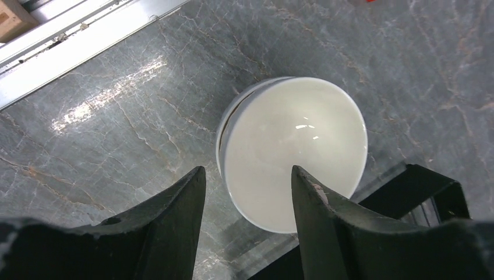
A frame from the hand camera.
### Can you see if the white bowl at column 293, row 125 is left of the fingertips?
no

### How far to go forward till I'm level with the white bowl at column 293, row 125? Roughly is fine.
approximately 2 inches

